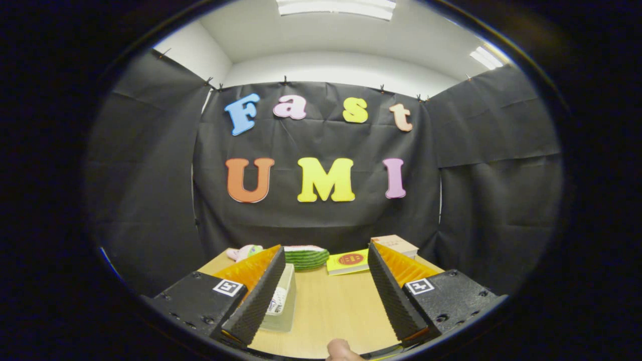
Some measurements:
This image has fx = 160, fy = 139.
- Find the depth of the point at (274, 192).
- 97.4 cm.
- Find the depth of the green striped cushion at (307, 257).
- 66.8 cm.
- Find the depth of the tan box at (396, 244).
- 76.2 cm.
